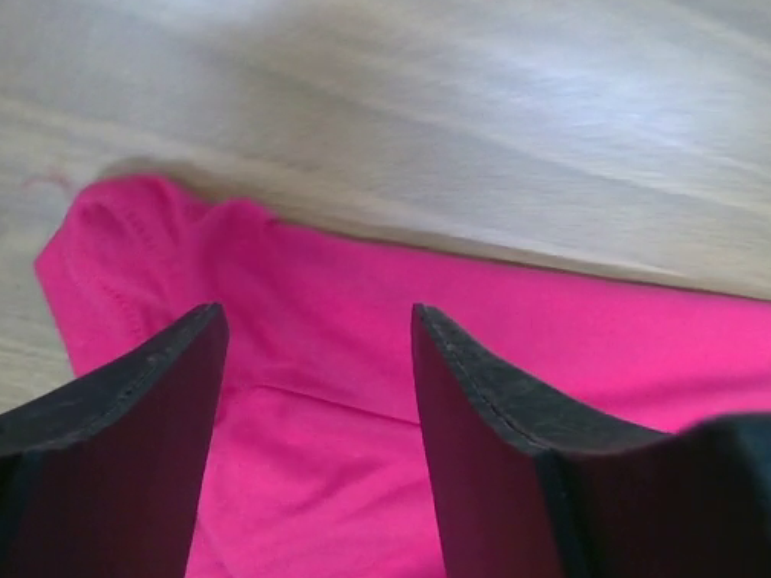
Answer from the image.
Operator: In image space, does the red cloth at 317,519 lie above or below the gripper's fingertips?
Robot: Below.
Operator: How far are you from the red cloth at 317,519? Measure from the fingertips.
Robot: About 11.2 cm.
